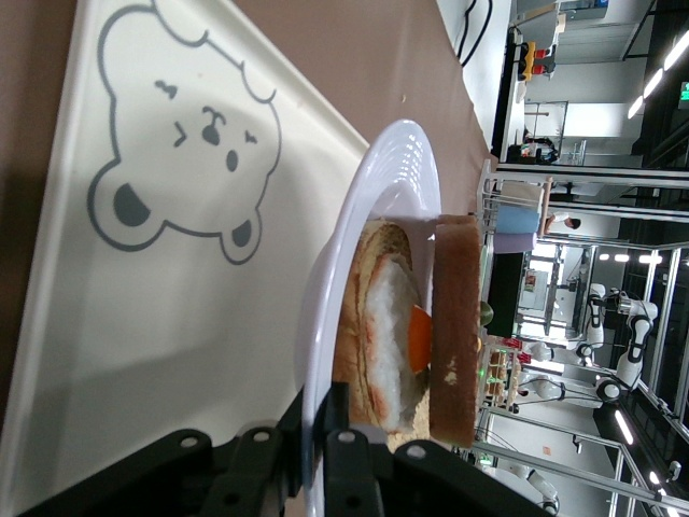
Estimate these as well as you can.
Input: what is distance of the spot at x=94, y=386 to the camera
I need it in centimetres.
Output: About 15.5 cm.
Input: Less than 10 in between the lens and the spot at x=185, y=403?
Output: Yes.
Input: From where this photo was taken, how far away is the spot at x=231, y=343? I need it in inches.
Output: I'd say 9.0 in.
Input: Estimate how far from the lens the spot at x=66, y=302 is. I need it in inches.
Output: That's 5.6 in.
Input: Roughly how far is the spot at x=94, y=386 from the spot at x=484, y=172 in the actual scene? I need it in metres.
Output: Roughly 1.106 m.
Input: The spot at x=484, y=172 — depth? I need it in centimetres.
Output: Looks like 111.8 cm.
